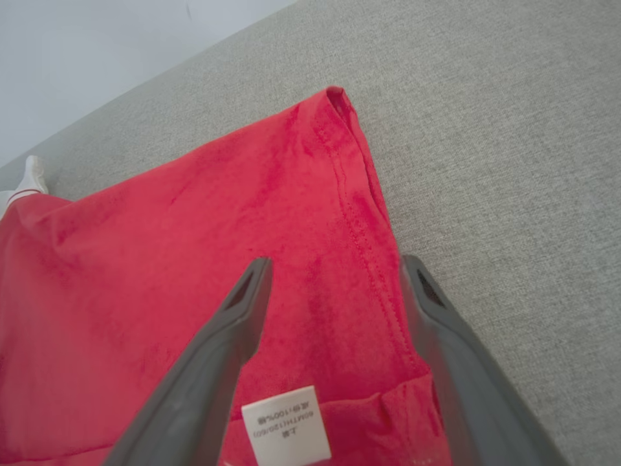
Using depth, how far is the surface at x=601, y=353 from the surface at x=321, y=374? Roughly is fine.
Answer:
My estimate is 4 inches.
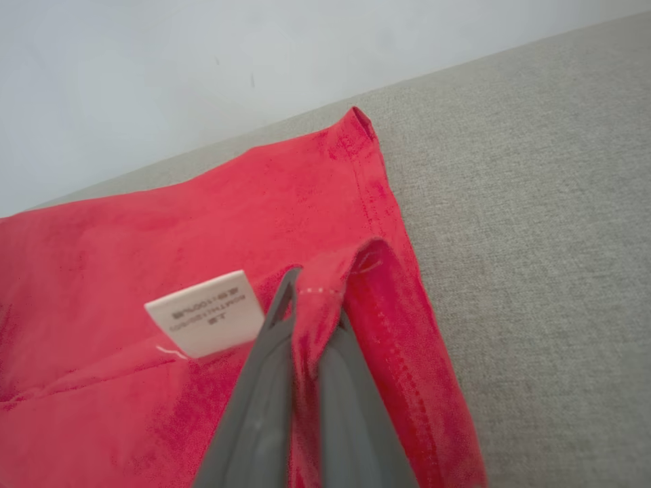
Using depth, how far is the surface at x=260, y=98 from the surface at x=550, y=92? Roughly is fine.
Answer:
My estimate is 15 inches.
